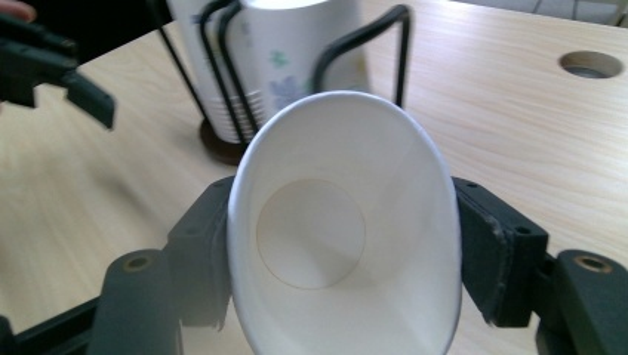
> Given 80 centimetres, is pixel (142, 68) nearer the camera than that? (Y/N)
Y.
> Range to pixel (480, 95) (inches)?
11.6 inches.
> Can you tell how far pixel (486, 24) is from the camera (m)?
0.379 metres.
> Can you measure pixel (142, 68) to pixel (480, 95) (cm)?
41.6 centimetres.
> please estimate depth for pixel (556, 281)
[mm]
63 millimetres.
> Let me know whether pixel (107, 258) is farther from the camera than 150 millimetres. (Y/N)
Y.
